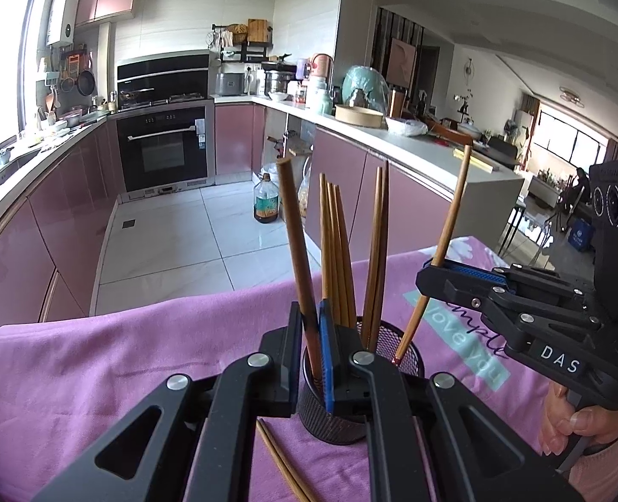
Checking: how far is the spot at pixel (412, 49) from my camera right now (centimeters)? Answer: 269.2 centimeters
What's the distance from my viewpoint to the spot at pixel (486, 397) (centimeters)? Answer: 22.6 centimeters
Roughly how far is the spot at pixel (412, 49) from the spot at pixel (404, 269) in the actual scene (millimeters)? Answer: 3905 millimeters
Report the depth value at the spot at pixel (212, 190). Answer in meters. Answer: 2.128 meters
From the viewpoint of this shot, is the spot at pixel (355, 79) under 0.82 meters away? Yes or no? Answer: no
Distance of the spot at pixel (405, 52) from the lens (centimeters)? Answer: 269.2 centimeters
